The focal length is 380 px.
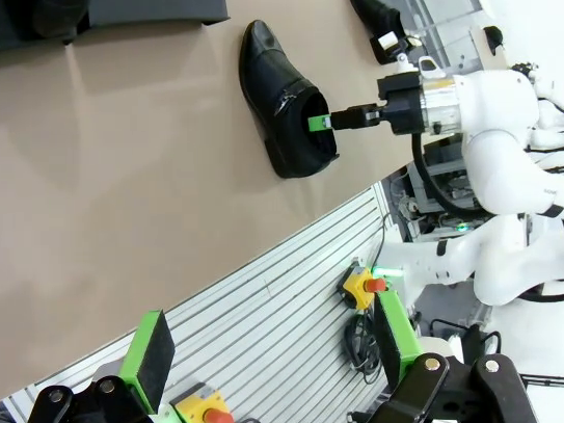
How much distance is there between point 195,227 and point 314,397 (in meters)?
0.561

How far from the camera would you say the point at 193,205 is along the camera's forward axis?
0.496 metres

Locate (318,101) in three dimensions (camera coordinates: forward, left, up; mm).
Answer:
(571, -58, 171)

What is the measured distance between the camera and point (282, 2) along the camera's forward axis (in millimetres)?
670

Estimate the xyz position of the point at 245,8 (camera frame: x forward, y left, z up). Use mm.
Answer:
(601, 62, 359)

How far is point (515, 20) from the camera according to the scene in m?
2.702

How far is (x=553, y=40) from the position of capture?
2.509m

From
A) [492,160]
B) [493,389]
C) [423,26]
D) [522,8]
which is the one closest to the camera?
[493,389]

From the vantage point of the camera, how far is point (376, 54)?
0.908 m

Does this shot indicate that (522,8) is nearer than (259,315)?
No

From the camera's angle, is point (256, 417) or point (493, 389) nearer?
point (493, 389)

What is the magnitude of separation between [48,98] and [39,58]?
53 millimetres

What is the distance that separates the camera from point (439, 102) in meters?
0.483

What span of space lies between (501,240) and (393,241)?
0.364 meters

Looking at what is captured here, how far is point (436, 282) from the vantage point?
2.992 ft

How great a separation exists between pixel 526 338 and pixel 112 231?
3.441 meters

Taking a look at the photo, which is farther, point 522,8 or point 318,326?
point 522,8

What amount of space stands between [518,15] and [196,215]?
143.16 inches

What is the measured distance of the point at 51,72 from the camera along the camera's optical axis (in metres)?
0.368

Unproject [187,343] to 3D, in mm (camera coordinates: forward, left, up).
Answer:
(613, 162, -229)

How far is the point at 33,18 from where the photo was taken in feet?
0.893

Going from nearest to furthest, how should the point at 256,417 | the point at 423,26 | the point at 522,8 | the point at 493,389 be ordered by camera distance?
the point at 493,389
the point at 256,417
the point at 522,8
the point at 423,26

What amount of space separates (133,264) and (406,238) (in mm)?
2528
